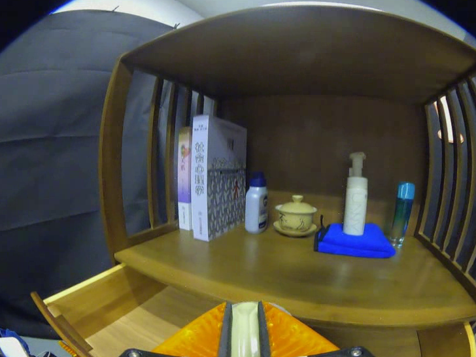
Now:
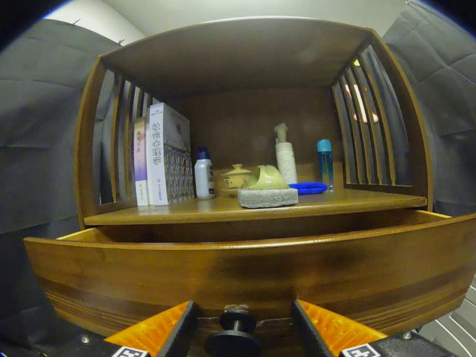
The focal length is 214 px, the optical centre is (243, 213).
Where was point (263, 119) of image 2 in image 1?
[337, 138]
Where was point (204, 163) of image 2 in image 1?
[258, 192]
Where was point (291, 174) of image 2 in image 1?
[359, 219]
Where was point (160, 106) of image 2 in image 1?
[205, 120]
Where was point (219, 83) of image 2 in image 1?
[287, 85]
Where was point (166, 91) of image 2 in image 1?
[220, 89]
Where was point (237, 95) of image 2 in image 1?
[310, 101]
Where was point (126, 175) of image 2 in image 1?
[167, 194]
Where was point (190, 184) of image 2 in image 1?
[241, 209]
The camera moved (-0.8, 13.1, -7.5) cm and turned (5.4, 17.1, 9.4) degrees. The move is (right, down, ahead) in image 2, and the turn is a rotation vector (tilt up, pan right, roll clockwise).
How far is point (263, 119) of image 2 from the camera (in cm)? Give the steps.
Same point in image 1: (337, 138)
Lens distortion: too large to triangulate
Estimated depth: about 57.2 cm
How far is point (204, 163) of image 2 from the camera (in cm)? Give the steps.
Same point in image 1: (258, 192)
Lens distortion: too large to triangulate
Estimated depth: about 47.4 cm
